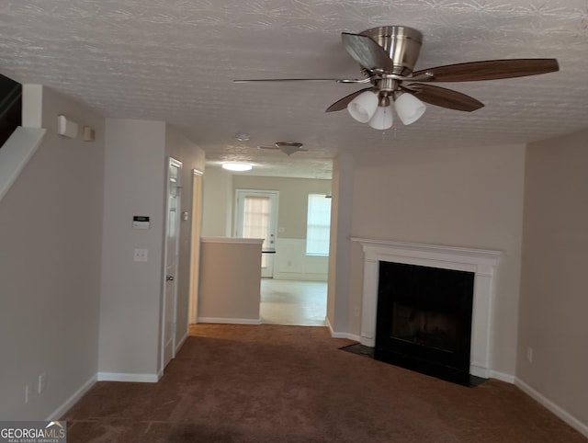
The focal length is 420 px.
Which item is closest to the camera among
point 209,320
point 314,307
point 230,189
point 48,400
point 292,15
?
point 292,15

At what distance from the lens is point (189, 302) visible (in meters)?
5.48

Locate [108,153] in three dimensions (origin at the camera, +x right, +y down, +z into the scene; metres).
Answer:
(-1.65, -0.61, 3.71)

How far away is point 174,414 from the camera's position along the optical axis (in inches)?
126

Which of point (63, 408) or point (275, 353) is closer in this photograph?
point (63, 408)

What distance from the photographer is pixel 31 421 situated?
2.71 metres

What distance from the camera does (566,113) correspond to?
114 inches

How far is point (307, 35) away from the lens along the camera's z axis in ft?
5.76

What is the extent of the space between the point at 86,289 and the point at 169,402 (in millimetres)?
1159

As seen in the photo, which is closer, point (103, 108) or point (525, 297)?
point (103, 108)

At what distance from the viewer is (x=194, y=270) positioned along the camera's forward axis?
221 inches

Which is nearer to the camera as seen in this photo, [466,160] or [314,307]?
[466,160]

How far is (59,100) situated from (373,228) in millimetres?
3618

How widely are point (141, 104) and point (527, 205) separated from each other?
11.9 feet

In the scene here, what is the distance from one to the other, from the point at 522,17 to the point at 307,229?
834 cm

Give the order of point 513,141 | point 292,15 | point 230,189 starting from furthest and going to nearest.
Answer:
1. point 230,189
2. point 513,141
3. point 292,15

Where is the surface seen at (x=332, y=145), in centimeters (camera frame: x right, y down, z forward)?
(43, -85, 468)

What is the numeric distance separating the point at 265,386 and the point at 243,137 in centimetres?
240

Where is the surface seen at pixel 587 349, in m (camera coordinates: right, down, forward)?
(2.28, 0.99, 3.23)

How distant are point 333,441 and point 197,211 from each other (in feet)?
11.5

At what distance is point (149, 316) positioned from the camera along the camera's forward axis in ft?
12.5

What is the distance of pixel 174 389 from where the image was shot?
3666 mm

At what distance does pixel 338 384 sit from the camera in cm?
390
